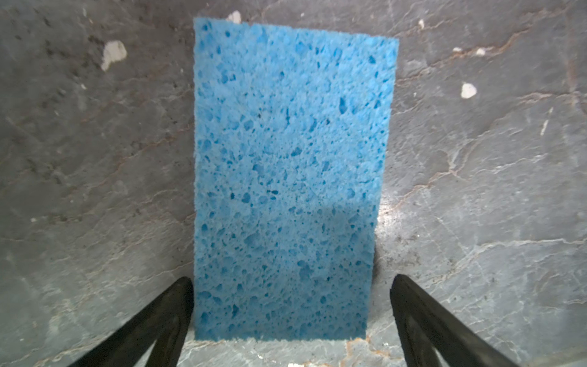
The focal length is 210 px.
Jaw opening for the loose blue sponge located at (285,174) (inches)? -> about 2.9 inches
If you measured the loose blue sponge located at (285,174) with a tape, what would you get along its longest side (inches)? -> about 4.7 inches
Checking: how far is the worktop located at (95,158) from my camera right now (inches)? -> about 3.6 inches
